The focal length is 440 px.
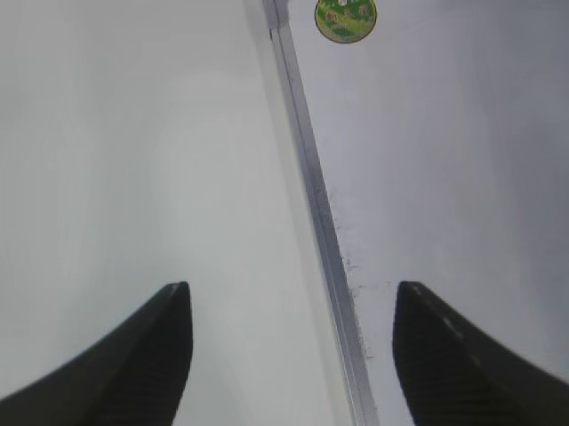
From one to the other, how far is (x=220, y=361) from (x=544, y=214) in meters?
0.285

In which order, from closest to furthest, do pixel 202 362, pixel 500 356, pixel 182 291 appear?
pixel 500 356
pixel 182 291
pixel 202 362

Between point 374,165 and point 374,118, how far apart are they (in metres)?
0.041

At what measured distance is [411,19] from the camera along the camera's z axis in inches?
14.99

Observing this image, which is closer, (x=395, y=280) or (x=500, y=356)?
(x=500, y=356)

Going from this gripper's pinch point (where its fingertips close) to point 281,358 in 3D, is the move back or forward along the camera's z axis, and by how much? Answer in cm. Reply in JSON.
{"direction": "forward", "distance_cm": 22.7}

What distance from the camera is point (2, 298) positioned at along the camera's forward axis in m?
0.362

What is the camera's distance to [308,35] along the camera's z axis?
1.253 ft

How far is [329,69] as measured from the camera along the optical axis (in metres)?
0.377

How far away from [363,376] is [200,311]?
5.42 inches

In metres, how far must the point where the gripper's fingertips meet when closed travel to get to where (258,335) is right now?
0.244

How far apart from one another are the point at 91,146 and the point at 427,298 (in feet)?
1.138

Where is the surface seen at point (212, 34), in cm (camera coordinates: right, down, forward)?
(-6.4, -14.6, 39.0)

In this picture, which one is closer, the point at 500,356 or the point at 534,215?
the point at 500,356

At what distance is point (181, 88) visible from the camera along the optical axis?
1.260 feet

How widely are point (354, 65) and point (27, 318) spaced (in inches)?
13.52

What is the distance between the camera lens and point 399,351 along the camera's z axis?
0.114 metres

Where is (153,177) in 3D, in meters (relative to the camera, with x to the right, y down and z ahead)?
(-0.112, -0.018, 0.373)

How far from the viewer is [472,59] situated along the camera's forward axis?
1.227ft

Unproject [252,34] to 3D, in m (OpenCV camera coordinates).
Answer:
(-0.029, -0.146, 0.389)

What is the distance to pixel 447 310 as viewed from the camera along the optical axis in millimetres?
100

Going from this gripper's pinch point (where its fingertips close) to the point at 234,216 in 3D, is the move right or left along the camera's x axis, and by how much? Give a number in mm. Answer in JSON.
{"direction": "left", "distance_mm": 44}

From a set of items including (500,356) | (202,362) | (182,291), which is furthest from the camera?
(202,362)

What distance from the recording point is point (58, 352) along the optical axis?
0.354 meters

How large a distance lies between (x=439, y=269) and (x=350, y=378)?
4.35 inches

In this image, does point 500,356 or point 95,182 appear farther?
point 95,182

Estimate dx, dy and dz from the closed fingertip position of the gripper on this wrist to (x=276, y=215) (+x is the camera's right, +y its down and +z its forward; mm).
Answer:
(-9, -18, 244)
